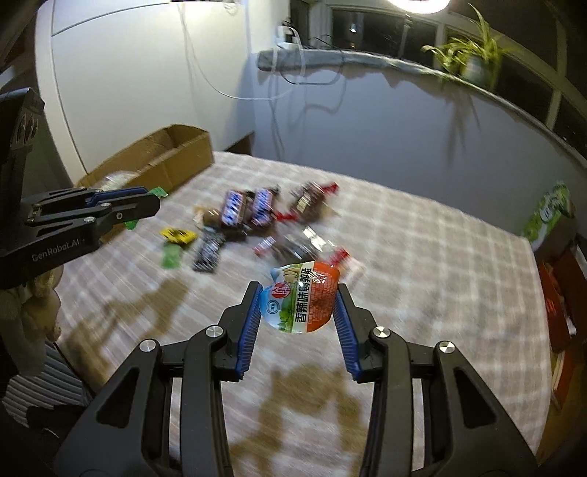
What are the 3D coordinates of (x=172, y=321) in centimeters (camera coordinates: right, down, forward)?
(-11.8, 8.7, 18.3)

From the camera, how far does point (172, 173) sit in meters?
0.315

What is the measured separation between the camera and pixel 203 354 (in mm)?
62

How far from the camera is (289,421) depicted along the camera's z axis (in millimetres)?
126

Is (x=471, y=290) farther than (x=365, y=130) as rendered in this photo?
No

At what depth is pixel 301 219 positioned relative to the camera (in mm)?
279

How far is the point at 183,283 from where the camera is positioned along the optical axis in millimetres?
215

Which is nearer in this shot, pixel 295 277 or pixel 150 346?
pixel 150 346

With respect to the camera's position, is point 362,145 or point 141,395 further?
point 362,145

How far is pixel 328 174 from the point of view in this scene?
35.3cm

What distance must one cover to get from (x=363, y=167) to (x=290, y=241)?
590mm

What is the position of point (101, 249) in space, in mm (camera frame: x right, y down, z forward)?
(-286, 26, 243)

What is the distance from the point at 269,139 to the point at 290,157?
4.36 inches

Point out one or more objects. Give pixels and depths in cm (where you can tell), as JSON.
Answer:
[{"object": "green wrapper", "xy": [158, 191]}, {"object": "yellow candy", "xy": [178, 235], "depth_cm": 25.1}]

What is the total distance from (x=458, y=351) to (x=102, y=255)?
14.98 inches

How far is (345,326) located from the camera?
87mm

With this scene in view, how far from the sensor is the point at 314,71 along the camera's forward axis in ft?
1.881

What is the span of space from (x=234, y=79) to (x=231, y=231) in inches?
24.52
